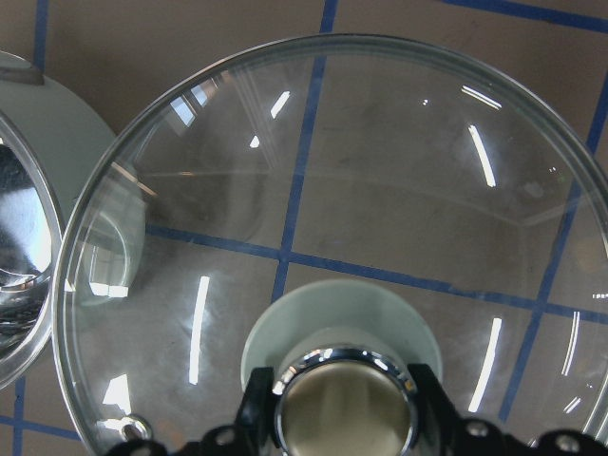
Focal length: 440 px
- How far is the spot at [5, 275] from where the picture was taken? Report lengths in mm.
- Around 374 mm
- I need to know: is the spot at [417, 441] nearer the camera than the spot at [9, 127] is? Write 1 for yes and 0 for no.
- 1
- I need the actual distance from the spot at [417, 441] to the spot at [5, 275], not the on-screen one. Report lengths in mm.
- Around 379 mm
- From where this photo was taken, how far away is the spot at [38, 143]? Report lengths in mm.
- Around 270 mm
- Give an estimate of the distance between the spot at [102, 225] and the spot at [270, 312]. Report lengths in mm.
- Around 94 mm
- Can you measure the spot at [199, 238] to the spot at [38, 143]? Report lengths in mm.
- Around 136 mm
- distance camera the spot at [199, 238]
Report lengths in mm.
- Around 364 mm
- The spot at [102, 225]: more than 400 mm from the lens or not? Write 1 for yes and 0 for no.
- 0
